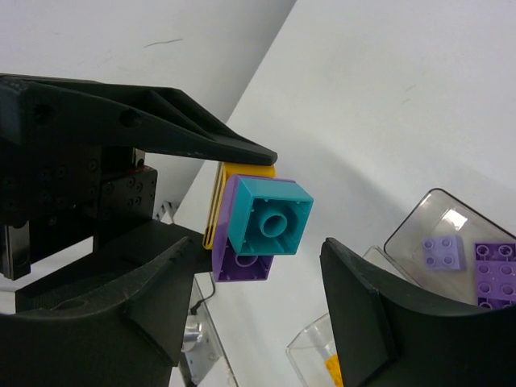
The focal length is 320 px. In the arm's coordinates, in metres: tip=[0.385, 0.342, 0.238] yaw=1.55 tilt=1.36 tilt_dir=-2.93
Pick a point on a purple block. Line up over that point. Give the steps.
Purple block: pixel (443, 251)
Spot straight below the gripper: (257, 245)
Gap right in the picture: about 0.012 m
Gap up in the picture: about 0.032 m
Picture right, in the arm's axes = (cos(yaw), sin(yaw)) = (cos(1.55), sin(1.55)) = (0.021, 1.000)
Picture up, in the arm's axes = (-sin(yaw), cos(yaw)) = (-1.000, 0.021)
Move = gap right * picture right + gap up * picture up = 0.012 * (0.021, 1.000) + 0.032 * (-1.000, 0.021) = (-0.032, 0.013) m
New position = tip + move = (0.385, 0.342) + (-0.032, 0.013) = (0.353, 0.355) m
Length of the move = sqrt((-0.032)^2 + 0.013^2) = 0.035 m
Lined up before the move (within 0.02 m)? 0.035 >= 0.02, so no
